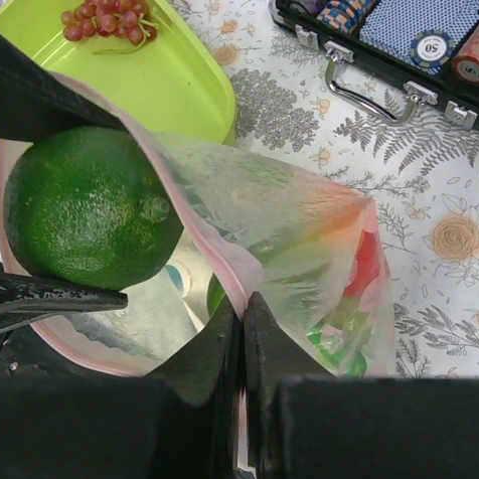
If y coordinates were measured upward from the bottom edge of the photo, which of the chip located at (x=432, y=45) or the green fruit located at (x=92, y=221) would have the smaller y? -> the green fruit
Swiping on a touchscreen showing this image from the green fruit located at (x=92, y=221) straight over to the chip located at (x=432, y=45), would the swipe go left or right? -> right
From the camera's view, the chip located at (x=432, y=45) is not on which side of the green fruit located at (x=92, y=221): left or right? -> left
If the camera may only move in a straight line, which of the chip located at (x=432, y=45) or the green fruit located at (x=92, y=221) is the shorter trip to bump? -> the green fruit
